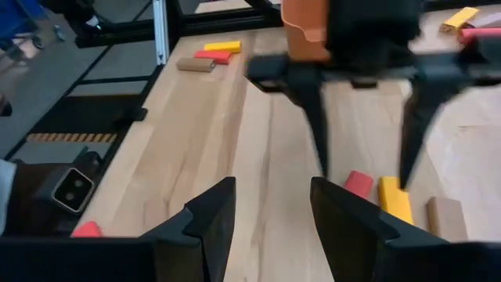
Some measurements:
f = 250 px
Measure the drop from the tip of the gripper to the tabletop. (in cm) 17
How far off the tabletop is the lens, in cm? 26
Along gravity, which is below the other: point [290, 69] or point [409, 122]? point [409, 122]
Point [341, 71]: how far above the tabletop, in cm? 14
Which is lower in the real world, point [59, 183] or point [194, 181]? point [194, 181]
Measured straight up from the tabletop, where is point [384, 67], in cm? 15
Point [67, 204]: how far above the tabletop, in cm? 3
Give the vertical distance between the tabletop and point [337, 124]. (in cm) 0
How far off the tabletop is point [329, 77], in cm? 13
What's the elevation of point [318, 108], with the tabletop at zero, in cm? 13
